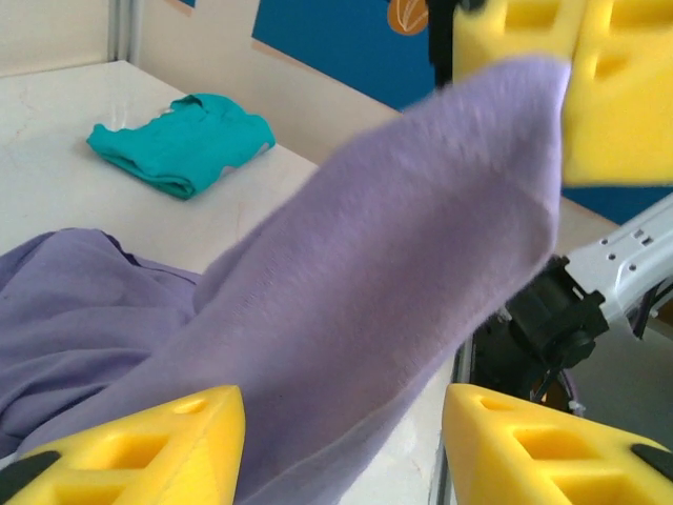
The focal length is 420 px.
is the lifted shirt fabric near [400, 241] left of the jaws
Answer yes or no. No
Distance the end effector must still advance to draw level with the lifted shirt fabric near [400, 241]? 1.0 cm
